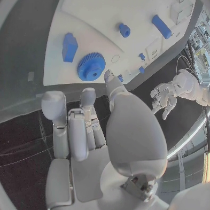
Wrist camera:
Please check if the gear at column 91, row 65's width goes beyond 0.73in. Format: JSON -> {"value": true}
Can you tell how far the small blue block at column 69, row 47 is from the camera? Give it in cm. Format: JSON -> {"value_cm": 6.1}
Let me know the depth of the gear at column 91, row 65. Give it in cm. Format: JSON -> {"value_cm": 12.0}
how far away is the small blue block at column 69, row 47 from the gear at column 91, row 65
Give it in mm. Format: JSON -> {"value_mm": 61}
